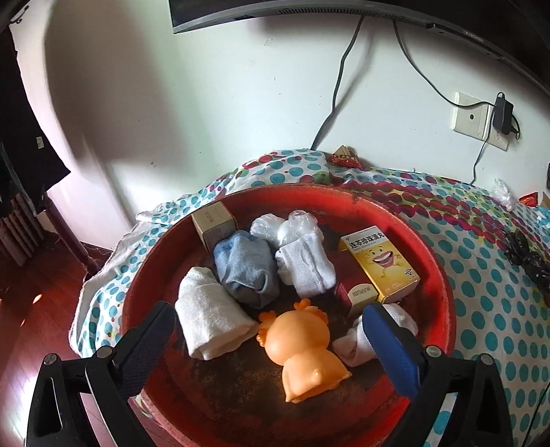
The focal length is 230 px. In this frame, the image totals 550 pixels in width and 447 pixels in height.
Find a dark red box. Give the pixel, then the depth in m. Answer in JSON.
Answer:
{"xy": [354, 294], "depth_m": 0.185}

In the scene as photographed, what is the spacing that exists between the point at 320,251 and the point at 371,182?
24.7 cm

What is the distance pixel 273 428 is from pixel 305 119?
1.560ft

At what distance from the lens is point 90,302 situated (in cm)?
36.8

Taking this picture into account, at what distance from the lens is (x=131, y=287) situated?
192mm

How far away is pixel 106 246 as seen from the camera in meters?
1.026

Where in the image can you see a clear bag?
(284, 227)

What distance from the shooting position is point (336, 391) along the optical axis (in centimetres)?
14.3

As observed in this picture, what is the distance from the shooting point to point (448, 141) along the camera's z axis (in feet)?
1.136

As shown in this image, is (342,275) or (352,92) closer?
(342,275)

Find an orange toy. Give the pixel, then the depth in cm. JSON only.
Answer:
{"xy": [302, 353], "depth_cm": 13.9}

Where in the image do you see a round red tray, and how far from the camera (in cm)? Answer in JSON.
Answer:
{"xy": [434, 269], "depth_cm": 18.9}

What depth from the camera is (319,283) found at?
0.639ft

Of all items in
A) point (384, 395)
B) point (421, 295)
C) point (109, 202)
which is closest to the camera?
point (384, 395)

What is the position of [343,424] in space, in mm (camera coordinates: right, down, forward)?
(56, 157, 119)

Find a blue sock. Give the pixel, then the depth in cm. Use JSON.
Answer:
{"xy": [247, 272], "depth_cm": 18.9}

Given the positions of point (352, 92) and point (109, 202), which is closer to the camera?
point (352, 92)

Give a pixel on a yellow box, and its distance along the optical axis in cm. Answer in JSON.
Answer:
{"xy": [379, 265], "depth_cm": 20.6}

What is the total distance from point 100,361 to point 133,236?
1.949ft

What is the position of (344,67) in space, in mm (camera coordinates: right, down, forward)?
(127, -288, 328)

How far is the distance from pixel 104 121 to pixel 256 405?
0.785 metres

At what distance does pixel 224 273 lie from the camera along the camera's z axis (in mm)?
221

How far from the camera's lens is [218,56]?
35.9cm
